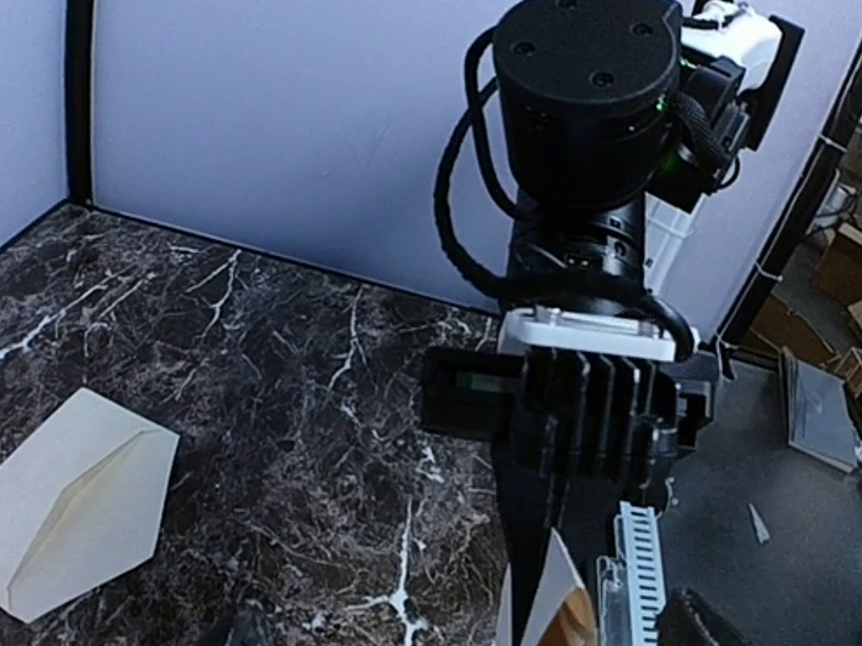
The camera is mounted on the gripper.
Operator: Give me the fingertip distance to the envelope located at (63, 518). (Unit: mm)
Robot: The distance separating the envelope located at (63, 518) from the fingertips is 445 mm.
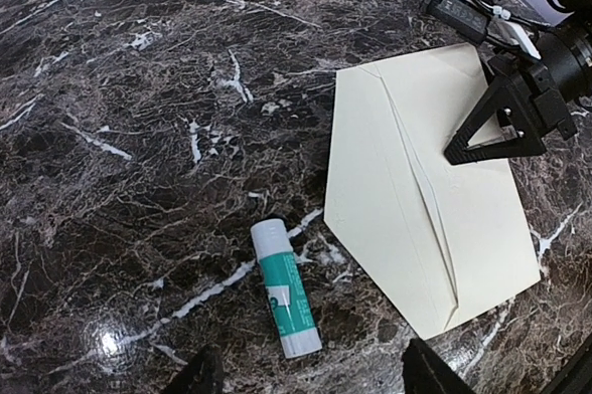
Operator: Give me the fingertip distance to the glue stick. (Unit: mm)
Robot: The distance separating the glue stick from the fingertips is 110 mm.
